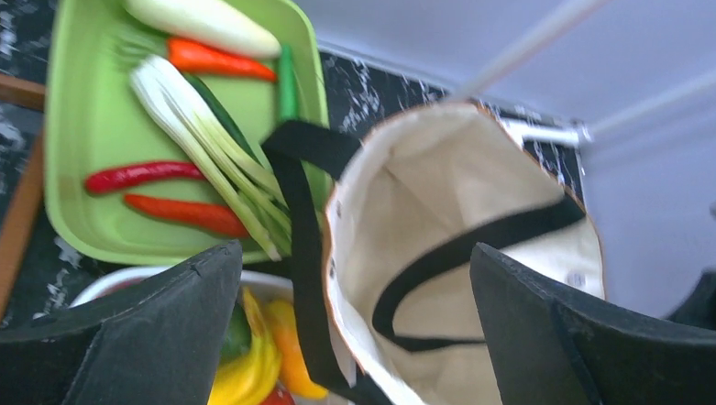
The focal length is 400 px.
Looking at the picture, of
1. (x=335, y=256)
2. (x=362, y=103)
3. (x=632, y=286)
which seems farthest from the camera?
(x=632, y=286)

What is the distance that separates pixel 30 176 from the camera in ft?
1.303

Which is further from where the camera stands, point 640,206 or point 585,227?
point 640,206

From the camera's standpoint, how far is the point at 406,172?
0.362 meters

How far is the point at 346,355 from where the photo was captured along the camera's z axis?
10.88 inches

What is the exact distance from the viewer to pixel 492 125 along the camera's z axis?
313 mm

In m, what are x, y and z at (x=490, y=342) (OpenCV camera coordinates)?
(0.043, 0.045, 0.127)

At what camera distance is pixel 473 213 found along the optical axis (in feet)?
1.233

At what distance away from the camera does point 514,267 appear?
115 millimetres

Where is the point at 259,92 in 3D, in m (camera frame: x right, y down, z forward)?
(-0.137, -0.154, 0.554)

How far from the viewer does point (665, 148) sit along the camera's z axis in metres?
0.745

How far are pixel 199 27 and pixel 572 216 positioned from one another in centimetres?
46.1

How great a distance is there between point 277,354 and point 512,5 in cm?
56.8

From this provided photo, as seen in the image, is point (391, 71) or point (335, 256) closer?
point (335, 256)

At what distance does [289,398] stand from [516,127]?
0.611 meters

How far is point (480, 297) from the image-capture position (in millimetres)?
137

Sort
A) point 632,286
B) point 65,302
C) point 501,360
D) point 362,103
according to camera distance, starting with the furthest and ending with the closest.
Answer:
1. point 632,286
2. point 362,103
3. point 65,302
4. point 501,360

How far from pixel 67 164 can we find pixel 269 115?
9.63 inches

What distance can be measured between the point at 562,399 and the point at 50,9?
62.9 cm

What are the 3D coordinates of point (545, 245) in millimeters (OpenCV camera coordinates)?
(167, 38, 352)

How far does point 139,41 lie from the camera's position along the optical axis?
0.476m

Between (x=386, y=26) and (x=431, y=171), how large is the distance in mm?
359

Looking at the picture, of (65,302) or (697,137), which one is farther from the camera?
(697,137)
